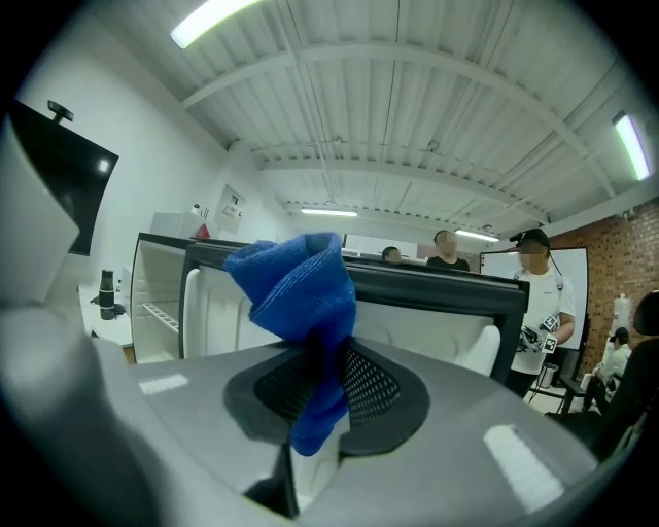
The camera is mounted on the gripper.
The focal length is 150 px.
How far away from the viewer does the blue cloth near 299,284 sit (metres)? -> 0.080 metres
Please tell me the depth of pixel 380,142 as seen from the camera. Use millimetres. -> 1624 millimetres
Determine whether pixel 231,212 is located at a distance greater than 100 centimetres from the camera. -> yes
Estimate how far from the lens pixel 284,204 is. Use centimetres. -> 386.0 centimetres
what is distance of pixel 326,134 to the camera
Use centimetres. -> 164.2 centimetres
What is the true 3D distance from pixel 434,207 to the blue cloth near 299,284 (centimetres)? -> 356.7 centimetres
